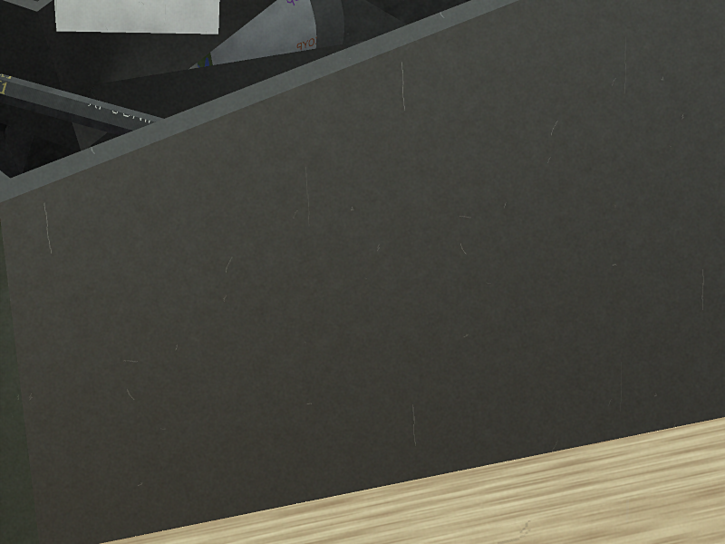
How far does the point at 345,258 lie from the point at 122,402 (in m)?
0.083

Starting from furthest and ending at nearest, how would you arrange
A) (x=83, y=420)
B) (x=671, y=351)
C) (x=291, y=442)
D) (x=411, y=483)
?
(x=671, y=351) → (x=291, y=442) → (x=83, y=420) → (x=411, y=483)

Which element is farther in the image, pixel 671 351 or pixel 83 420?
pixel 671 351

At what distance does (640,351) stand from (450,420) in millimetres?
82

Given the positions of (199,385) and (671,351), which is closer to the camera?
(199,385)

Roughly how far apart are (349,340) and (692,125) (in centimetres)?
14.3

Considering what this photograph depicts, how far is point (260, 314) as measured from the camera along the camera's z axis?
2.899ft

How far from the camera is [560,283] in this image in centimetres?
96.1

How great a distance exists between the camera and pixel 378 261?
0.905 meters

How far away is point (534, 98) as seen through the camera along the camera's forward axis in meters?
0.916

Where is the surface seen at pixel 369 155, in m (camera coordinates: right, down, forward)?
(0.002, -0.035, 0.883)

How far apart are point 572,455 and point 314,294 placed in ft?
0.985

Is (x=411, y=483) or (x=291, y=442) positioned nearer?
(x=411, y=483)

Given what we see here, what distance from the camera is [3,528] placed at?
888 mm

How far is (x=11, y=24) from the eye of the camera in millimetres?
1101

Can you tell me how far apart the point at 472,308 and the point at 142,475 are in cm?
12.6

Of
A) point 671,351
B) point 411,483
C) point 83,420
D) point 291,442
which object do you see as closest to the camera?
point 411,483

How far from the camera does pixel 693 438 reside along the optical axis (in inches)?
23.79

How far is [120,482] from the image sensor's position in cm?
87.8

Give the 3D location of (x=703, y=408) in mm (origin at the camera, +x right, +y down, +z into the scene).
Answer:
(119, 48, 1035)

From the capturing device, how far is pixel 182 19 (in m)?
1.044

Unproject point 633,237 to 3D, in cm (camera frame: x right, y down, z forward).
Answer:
(8.9, -1.1, 97.3)

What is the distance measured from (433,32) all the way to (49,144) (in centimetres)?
41.6
